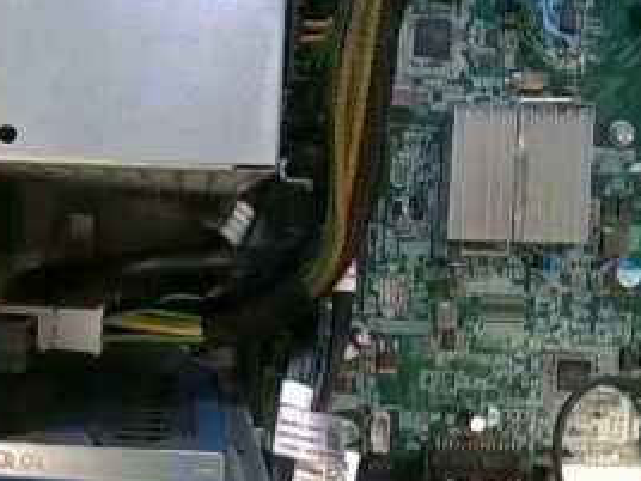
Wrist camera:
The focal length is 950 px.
For this image, determine the depth of the spot at pixel (70, 379).
A. 12.0 centimetres
B. 43.8 centimetres
C. 22.9 centimetres
D. 6.3 centimetres
C.
I need to know which of the spot at pixel (352, 455) and the spot at pixel (548, 324) is farther from the camera.
A. the spot at pixel (352, 455)
B. the spot at pixel (548, 324)
B.
Distance of the spot at pixel (548, 324) relative to the spot at pixel (599, 32)?
A. 9.3 centimetres
B. 2.0 centimetres
C. 4.3 centimetres
D. 0.9 centimetres
A.
